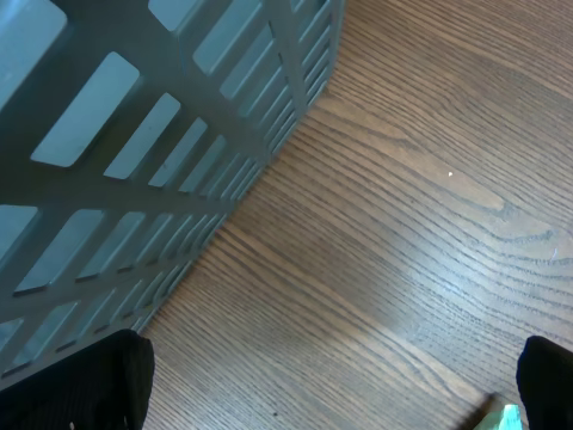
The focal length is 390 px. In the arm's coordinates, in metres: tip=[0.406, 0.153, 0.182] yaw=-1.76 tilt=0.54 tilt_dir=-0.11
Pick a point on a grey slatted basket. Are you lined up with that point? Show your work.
Grey slatted basket: at (129, 102)
Going straight down, the gripper lands at: (341, 284)
Gap right in the picture ~ -0.053 m
Gap up in the picture ~ 0.062 m
Picture right, in the arm's axes = (cos(yaw), sin(yaw)) = (cos(-1.76), sin(-1.76)) = (-0.188, -0.982)
Picture up, in the arm's axes = (-sin(yaw), cos(yaw)) = (0.982, -0.188)
Move = gap right * picture right + gap up * picture up = -0.053 * (-0.188, -0.982) + 0.062 * (0.982, -0.188) = (0.071, 0.040) m
Target = tip + move = (0.406, 0.153) + (0.071, 0.040) = (0.477, 0.193) m
Distance to move = sqrt(0.071**2 + 0.040**2) = 0.081 m
Lined up (within 0.02 m)? 0.081 >= 0.02, so no
